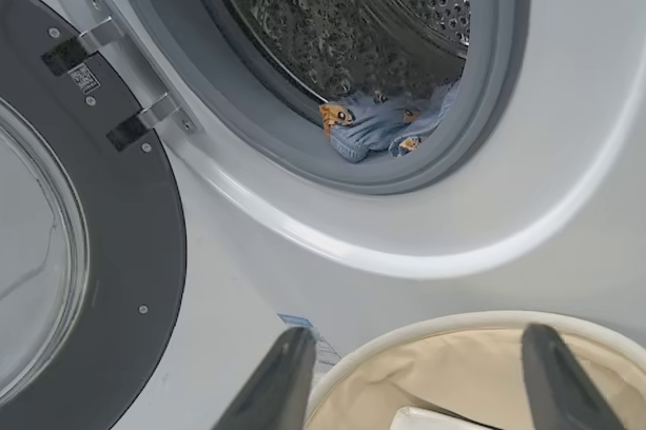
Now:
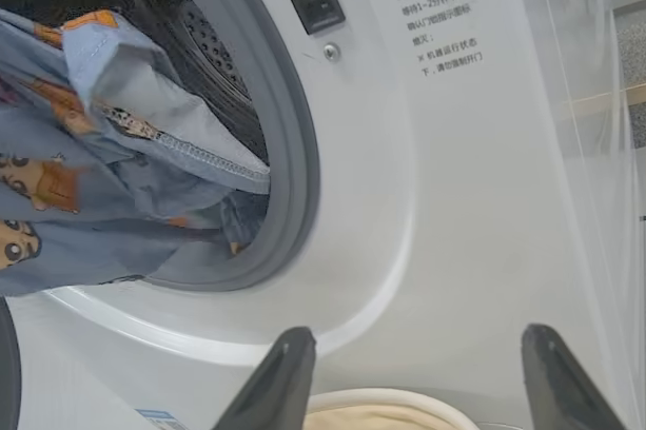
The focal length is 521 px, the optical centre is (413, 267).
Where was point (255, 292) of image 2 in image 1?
[412, 198]
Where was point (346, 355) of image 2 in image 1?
[507, 273]
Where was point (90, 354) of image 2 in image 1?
[245, 250]
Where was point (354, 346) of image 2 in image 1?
[519, 263]
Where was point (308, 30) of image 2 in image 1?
out of view
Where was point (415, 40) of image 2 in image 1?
out of view
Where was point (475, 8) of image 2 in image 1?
out of view
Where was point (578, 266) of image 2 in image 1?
out of view
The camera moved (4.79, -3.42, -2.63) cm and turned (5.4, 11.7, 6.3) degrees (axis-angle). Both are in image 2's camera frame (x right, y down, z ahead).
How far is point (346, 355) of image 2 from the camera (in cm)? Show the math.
In image 1: (507, 273)
Lens distortion: small
Corrected for the turn = (507, 273) rotated by (-5.4, -11.7, -6.3) degrees = (403, 317)
Shift in x = 403 − 346 = 57 px
Pixels from centre = 403 − 413 = -10 px
Depth = (focal length × move right − pixels from centre × move ahead) ÷ shift = (521 × 4.79 − (-10) × (-2.63)) ÷ 57 = (2495.59 − 26.3) ÷ 57 = 2469.29 ÷ 57 = 43.3 cm
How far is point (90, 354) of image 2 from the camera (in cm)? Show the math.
In image 1: (245, 250)
Lens distortion: small
Corrected for the turn = (245, 250) rotated by (-5.4, -11.7, -6.3) degrees = (119, 327)
Shift in x = 119 − 90 = 29 px
Pixels from centre = 119 − 413 = -294 px
Depth = (focal length × move right − pixels from centre × move ahead) ÷ shift = (521 × 4.79 − (-294) × (-2.63)) ÷ 29 = (2495.59 − 773.22) ÷ 29 = 1722.37 ÷ 29 = 59.4 cm
